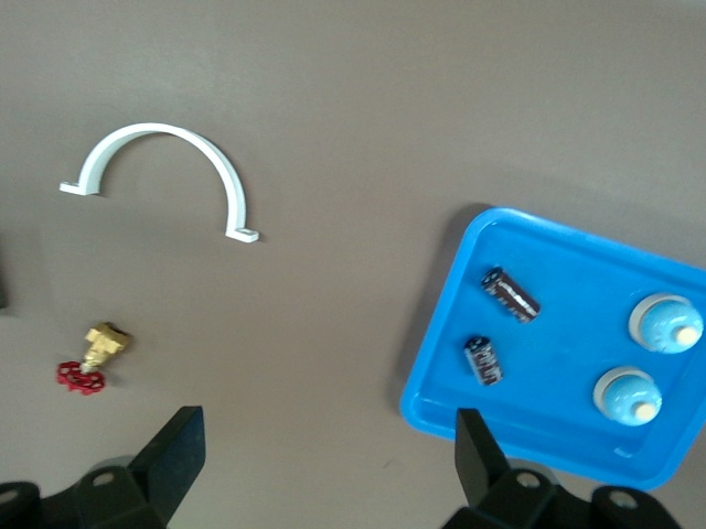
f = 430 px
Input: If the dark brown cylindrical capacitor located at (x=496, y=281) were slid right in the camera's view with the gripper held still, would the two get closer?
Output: No
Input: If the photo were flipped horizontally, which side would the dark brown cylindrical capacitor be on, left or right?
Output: Left
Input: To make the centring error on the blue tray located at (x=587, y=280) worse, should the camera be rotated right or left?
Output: Left
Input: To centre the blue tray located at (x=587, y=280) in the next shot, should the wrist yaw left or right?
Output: Right
